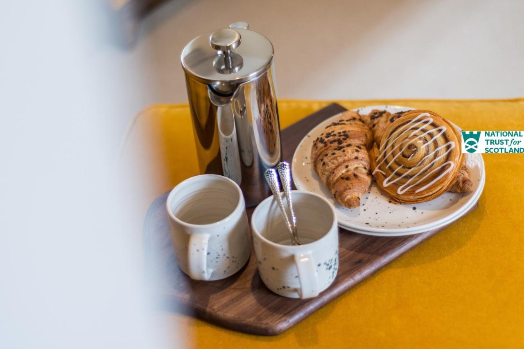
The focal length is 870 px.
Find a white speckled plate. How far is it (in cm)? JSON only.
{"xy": [379, 204], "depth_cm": 102.7}
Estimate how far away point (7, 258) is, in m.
0.760
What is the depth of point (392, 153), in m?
1.021
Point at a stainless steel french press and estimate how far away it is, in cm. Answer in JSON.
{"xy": [234, 106], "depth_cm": 97.1}
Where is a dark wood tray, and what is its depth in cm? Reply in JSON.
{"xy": [246, 285], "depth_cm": 95.3}
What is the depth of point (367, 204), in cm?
102.8
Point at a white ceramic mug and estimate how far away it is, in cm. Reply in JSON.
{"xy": [301, 258], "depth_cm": 86.8}
